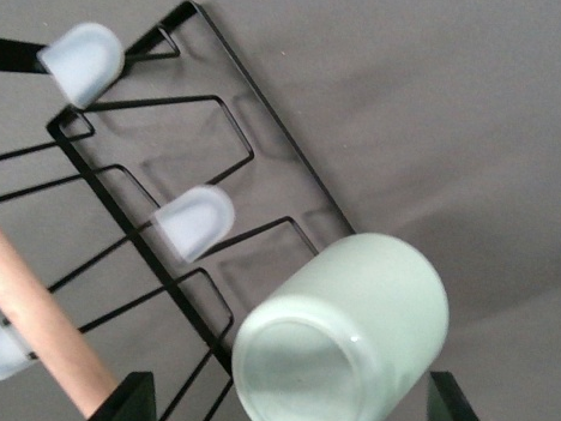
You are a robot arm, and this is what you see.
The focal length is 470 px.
> Estimate the camera's range to the spot at pixel (x=289, y=246).
From the lens, the spot at pixel (x=289, y=246) is about 31.5 cm away.
> Estimate the camera's range to the green cup at (x=342, y=344).
From the lens, the green cup at (x=342, y=344) is about 14.7 cm away.
> Estimate the camera's range to the spot at pixel (x=251, y=300).
From the lens, the spot at pixel (x=251, y=300) is about 32.9 cm away.
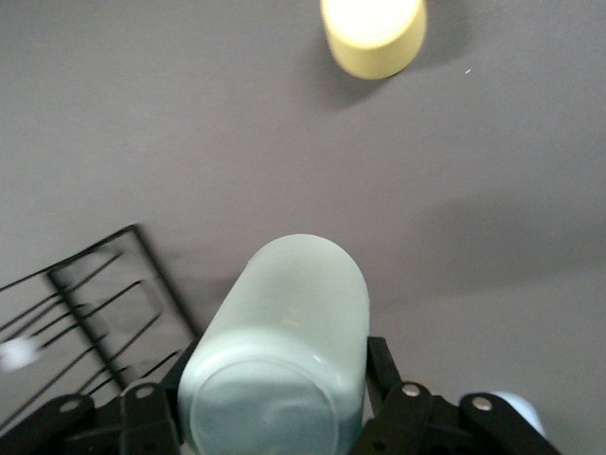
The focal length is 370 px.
> Estimate the camera's range to the spot at pixel (x=169, y=89).
From the lens, the spot at pixel (x=169, y=89) is about 33.0 cm away.
> Estimate the camera's range to the black cup holder at (x=85, y=313).
From the lens, the black cup holder at (x=85, y=313) is about 41.9 cm away.
> Estimate the camera's range to the spot at pixel (x=300, y=290).
From the lens, the spot at pixel (x=300, y=290) is about 13.3 cm away.
